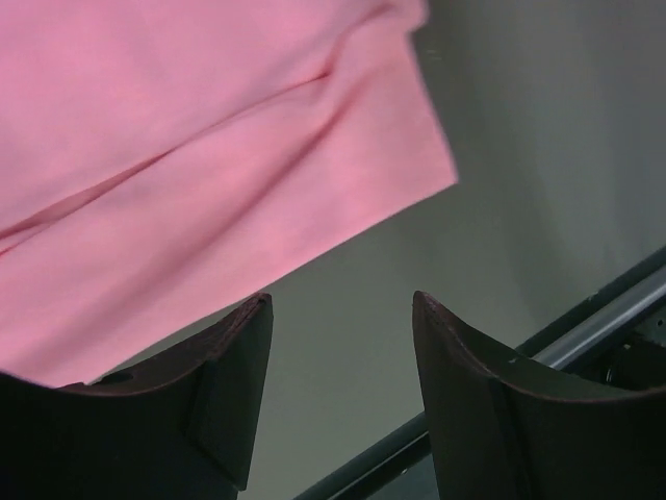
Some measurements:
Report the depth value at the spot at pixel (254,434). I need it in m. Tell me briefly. The distance between the lens and the spot at pixel (254,434) is 0.123m.
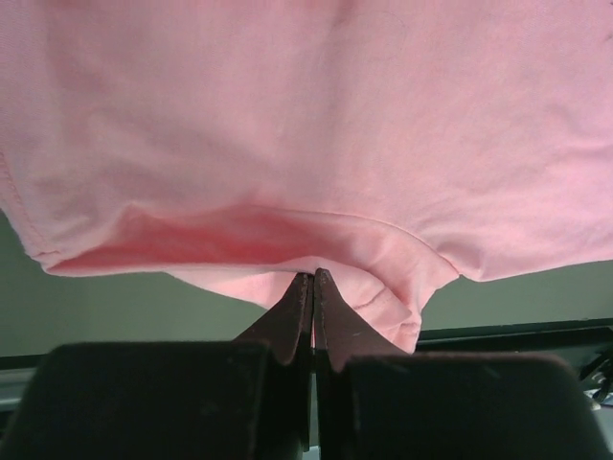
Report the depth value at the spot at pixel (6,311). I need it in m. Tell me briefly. The distance between the lens and the spot at pixel (6,311) is 0.169m.
